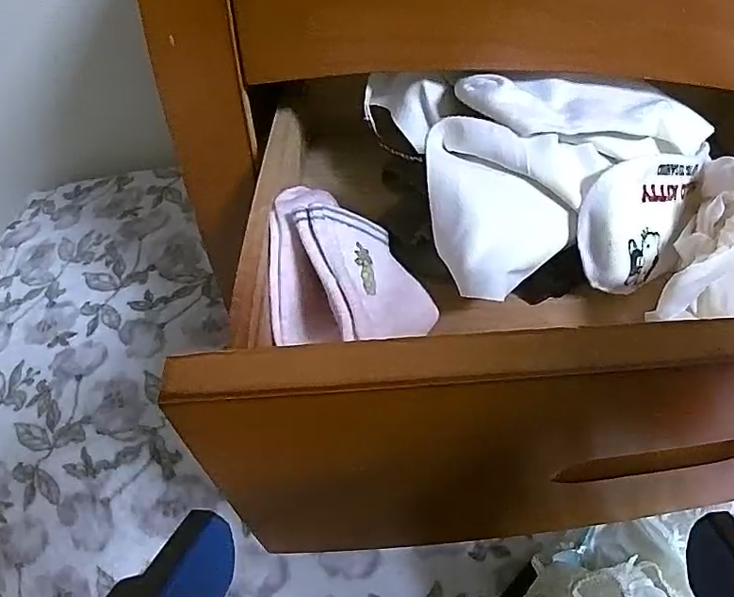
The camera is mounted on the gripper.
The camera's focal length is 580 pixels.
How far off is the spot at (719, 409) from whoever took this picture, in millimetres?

187mm

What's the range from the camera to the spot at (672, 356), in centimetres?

16.6cm

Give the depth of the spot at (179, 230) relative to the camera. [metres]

0.653m

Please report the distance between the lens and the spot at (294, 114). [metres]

0.355m

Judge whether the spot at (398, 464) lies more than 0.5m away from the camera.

nope

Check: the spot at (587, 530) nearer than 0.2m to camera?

nope

